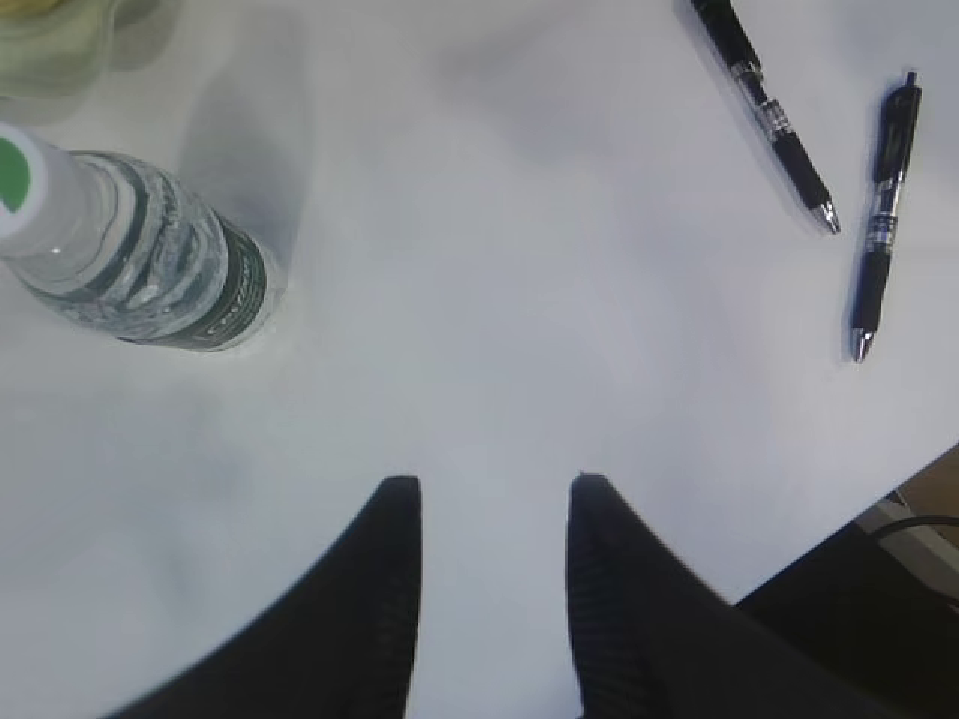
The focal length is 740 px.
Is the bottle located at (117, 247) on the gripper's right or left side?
left
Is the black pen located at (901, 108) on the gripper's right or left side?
right
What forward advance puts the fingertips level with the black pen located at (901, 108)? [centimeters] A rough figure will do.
28 cm
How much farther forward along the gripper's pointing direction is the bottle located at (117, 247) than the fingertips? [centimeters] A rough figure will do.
12 cm
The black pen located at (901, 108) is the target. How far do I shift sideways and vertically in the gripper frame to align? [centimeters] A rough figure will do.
right: 20 cm, up: 4 cm
